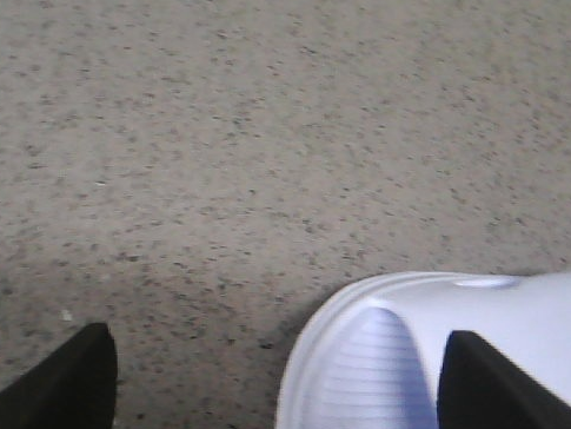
I need the actual distance from pixel 555,182 to pixel 465,421, not the on-screen one. Close to 0.214 m.
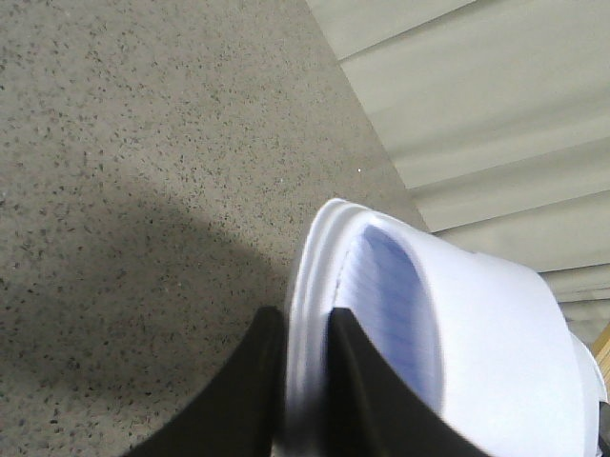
I need the actual distance from pixel 545,387 to pixel 512,140, not the on-screen one. Close to 0.527 m.
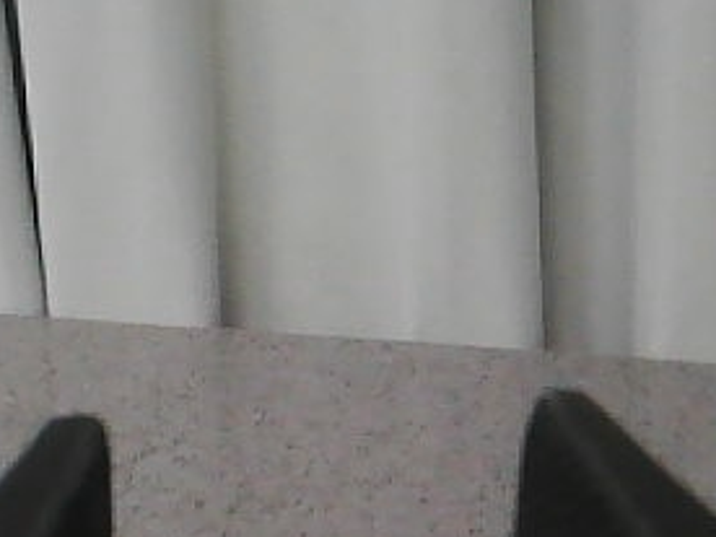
I need the actual distance from pixel 662,429 to pixel 398,125, not the on-screen one. Close to 0.187 m.
